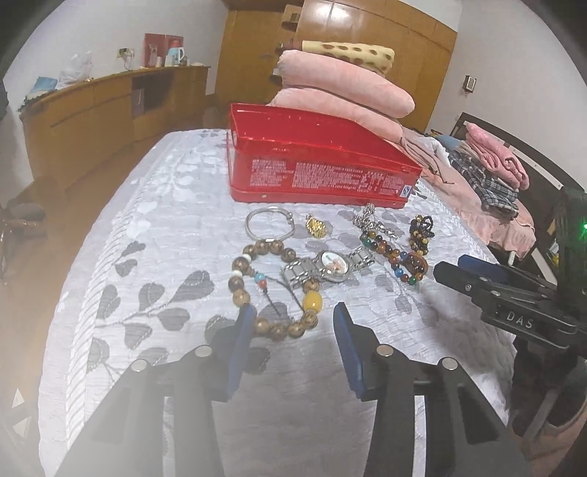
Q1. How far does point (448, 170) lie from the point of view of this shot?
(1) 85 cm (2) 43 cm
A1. 1

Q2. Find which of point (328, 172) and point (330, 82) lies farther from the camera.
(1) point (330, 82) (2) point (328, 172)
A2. 1

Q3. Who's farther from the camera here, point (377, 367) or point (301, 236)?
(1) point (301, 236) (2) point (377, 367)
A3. 1

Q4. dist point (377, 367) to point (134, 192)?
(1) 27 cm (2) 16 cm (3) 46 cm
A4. 1

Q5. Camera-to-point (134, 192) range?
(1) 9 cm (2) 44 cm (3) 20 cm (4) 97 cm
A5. 3

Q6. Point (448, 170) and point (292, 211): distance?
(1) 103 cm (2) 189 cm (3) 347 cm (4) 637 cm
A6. 1

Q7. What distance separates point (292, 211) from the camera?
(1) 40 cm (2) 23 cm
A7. 2

